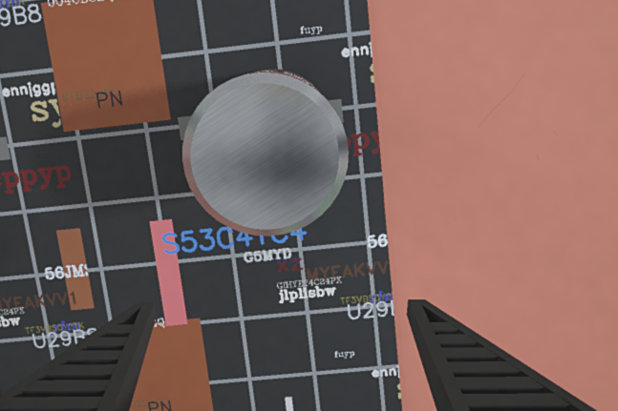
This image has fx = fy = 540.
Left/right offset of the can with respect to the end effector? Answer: 0.5 centimeters left
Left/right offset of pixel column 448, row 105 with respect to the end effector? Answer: 10.3 centimeters right
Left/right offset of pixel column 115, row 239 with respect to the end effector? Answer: 10.4 centimeters left
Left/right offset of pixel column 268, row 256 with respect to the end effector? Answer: 0.6 centimeters left
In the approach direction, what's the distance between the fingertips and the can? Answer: approximately 9.1 centimeters
